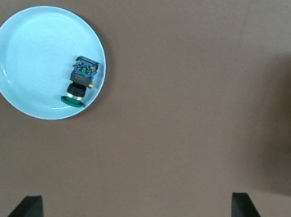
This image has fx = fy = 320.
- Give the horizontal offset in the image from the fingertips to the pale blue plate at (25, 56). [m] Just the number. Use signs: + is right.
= -0.208
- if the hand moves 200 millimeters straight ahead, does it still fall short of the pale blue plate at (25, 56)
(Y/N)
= Y.
